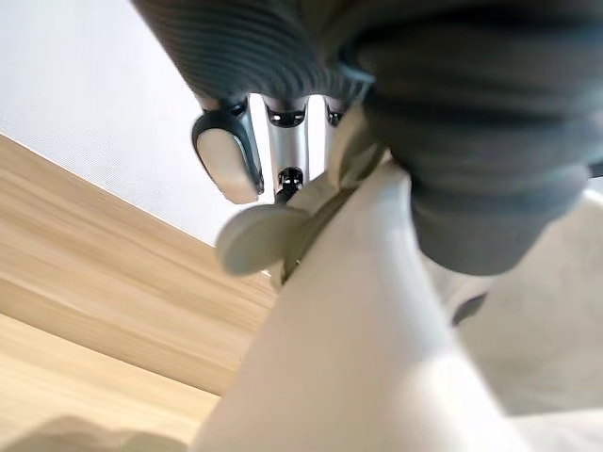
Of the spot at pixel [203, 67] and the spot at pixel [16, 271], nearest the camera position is the spot at pixel [203, 67].
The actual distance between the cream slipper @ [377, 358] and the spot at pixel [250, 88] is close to 6.7 centimetres.
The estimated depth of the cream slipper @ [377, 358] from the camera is 4.6 centimetres.
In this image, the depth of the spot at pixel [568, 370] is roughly 9.9 centimetres.
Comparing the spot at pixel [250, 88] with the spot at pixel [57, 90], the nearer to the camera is the spot at pixel [250, 88].
